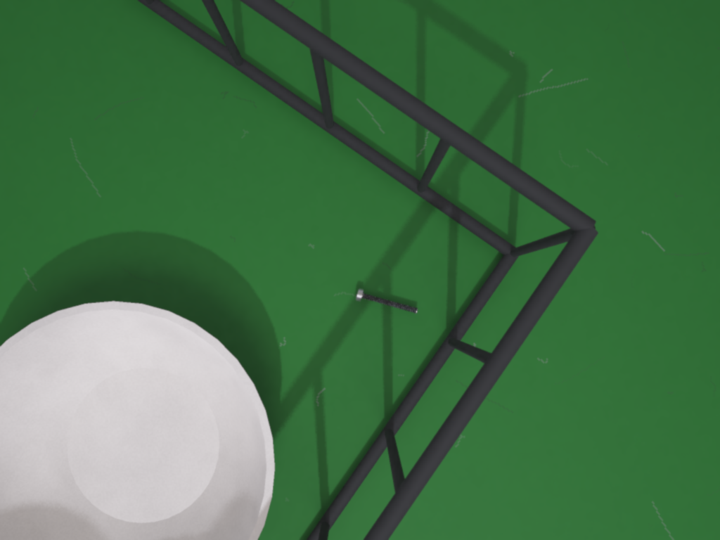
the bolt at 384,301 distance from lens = 242 mm
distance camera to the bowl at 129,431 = 239 mm
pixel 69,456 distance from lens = 238 mm
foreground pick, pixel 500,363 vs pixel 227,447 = Pixel 500,363
